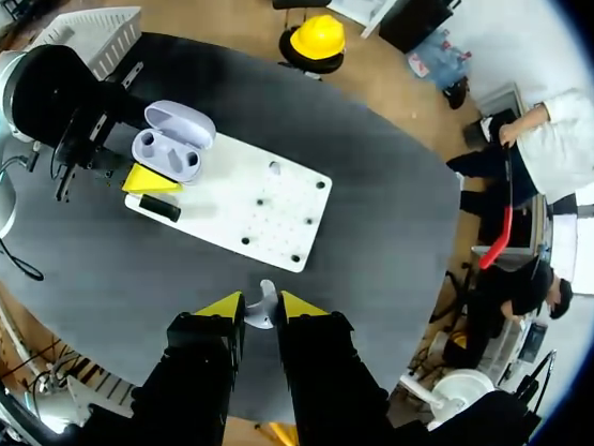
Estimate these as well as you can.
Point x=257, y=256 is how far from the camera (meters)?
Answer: 0.330 meters
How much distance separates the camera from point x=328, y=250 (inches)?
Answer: 14.6 inches
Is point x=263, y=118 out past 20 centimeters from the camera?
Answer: yes
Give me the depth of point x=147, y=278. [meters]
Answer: 0.286 meters
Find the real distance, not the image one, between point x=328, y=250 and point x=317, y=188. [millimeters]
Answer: 102 millimeters
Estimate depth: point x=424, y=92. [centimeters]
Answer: 147.8 centimeters
